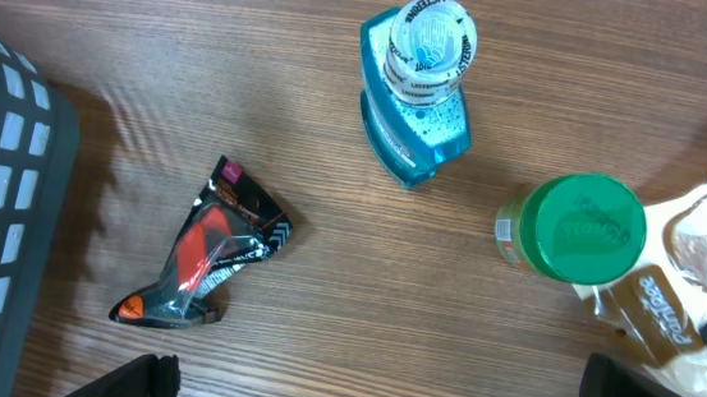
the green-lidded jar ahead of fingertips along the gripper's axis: 14.2 centimetres
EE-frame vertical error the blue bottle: up by 6.9 centimetres
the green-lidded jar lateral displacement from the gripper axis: right by 11.3 centimetres
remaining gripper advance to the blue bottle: 8.9 centimetres
